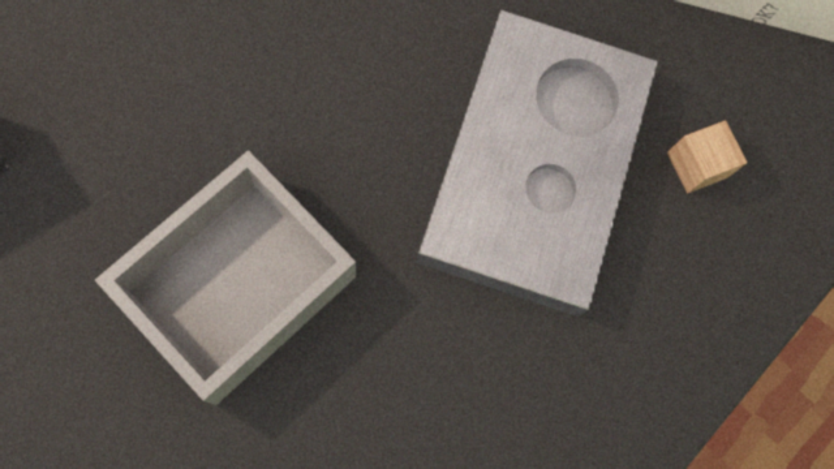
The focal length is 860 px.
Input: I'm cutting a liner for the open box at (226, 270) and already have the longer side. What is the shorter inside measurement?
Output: 5.5 centimeters
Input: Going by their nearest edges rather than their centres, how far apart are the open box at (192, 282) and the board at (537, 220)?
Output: 2.8 centimeters
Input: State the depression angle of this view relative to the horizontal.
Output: 75 degrees
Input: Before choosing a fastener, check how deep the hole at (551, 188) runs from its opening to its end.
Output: 0.7 centimeters
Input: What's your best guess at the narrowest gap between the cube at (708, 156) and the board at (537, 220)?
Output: 2.0 centimeters
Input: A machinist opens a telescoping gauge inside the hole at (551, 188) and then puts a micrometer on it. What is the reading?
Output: 2.3 centimeters
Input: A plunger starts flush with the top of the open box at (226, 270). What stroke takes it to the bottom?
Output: 2.6 centimeters
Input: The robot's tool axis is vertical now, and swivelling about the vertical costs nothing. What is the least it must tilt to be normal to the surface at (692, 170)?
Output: 89 degrees
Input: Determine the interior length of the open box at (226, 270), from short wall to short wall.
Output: 7.0 centimeters
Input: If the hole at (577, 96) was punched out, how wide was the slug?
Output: 3.8 centimeters
